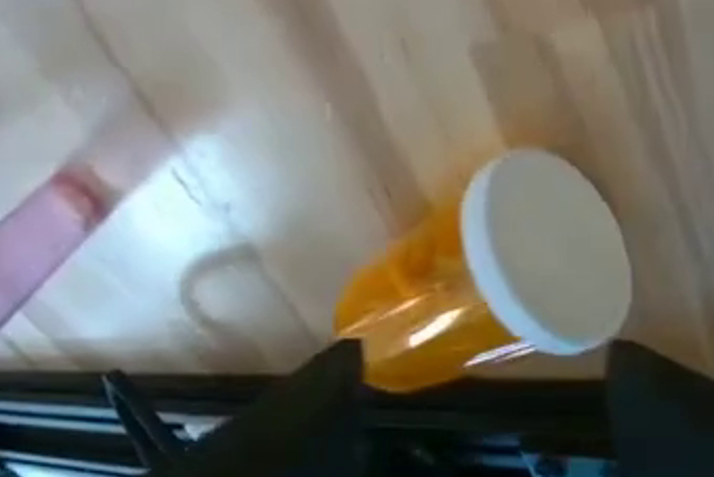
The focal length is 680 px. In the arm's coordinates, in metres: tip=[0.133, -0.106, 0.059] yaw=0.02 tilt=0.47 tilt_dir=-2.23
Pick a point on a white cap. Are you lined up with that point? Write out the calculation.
White cap: at (542, 242)
Spot straight below the gripper: (556, 160)
Offset right in the picture ≈ 0.002 m
Offset up in the picture ≈ -0.010 m
Picture right, in the arm's axes = (cos(yaw), sin(yaw)) = (cos(0.02), sin(0.02)) = (1.000, 0.020)
Picture up, in the arm's axes = (-sin(yaw), cos(yaw)) = (-0.020, 1.000)
Move = offset right · picture right + offset up · picture up = 0.002 · (1.000, 0.020) + (-0.010) · (-0.020, 1.000) = (0.002, -0.010) m
Target = tip + move = (0.133, -0.106) + (0.002, -0.010) = (0.135, -0.116) m
Distance to move = √(0.002² + (-0.010)²) = 0.010 m
Lined up (within 0.02 m)? 0.010 < 0.02, so yes
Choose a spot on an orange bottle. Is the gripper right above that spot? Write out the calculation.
Orange bottle: at (496, 286)
Spot straight below the gripper: (556, 160)
Offset right in the picture ≈ -0.005 m
Offset up in the picture ≈ -0.010 m
Picture right, in the arm's axes = (cos(yaw), sin(yaw)) = (cos(0.02), sin(0.02)) = (1.000, 0.020)
Picture up, in the arm's axes = (-sin(yaw), cos(yaw)) = (-0.020, 1.000)
Move = offset right · picture right + offset up · picture up = -0.005 · (1.000, 0.020) + (-0.010) · (-0.020, 1.000) = (-0.005, -0.010) m
Target = tip + move = (0.133, -0.106) + (-0.005, -0.010) = (0.128, -0.116) m
Distance to move = √((-0.005)² + (-0.010)²) = 0.011 m
Lined up (within 0.02 m)? 0.011 < 0.02, so yes
